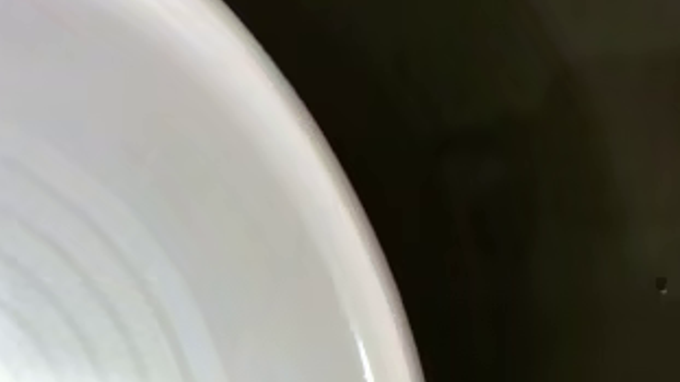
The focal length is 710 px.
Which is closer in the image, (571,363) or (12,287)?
(571,363)

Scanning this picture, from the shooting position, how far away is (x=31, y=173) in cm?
11.6

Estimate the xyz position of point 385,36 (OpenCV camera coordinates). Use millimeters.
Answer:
(7, -21, 99)

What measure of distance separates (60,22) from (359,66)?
0.147 feet

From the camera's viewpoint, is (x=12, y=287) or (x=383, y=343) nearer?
(x=383, y=343)

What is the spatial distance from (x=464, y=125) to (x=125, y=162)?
50 millimetres

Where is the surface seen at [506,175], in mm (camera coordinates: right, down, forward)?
(23, -2, 94)

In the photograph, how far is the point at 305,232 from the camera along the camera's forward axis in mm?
103

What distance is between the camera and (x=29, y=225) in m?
0.12

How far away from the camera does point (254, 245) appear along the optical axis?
10.5cm

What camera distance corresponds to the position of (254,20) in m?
0.10

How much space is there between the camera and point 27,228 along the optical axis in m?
0.12

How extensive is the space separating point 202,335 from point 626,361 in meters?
0.06

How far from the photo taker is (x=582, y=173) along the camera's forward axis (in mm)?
91

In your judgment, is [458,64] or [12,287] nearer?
[458,64]

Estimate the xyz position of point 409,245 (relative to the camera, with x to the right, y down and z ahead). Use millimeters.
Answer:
(10, 8, 99)

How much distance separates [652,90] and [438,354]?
0.05m

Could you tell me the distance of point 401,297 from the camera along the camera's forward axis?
3.90 inches

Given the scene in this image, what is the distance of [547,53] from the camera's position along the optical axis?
0.301ft
